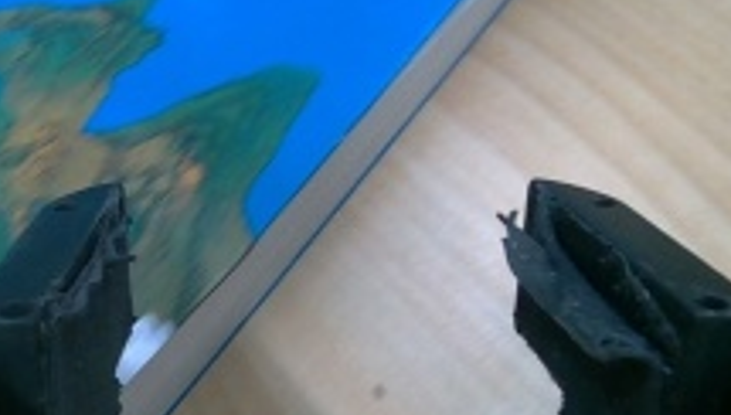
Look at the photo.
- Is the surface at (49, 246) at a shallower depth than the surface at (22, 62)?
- Yes.
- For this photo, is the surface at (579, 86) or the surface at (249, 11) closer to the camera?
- That's the surface at (249, 11).
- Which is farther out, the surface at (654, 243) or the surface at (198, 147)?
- the surface at (198, 147)
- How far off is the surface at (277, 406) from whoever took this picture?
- It's about 14.4 cm away.
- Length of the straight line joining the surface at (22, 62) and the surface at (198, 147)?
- Around 4.0 cm, point to point.
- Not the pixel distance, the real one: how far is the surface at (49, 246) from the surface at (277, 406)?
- 7.8 cm or so.
